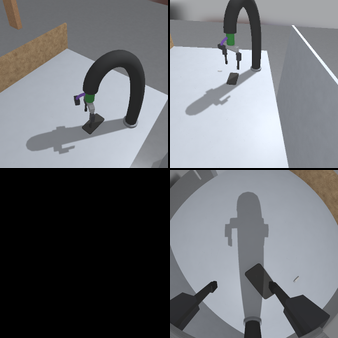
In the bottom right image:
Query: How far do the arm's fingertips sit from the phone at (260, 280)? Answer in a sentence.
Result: The straight-line distance between the gripper tips and the phone at (260, 280) is 0.162 meters.
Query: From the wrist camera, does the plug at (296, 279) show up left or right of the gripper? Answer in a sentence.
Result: Compared with the jaws, the plug at (296, 279) is off to the right.
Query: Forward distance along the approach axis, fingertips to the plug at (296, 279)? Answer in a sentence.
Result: Along the tool axis, the plug at (296, 279) sits beyond the tool tip by 0.141 meters.
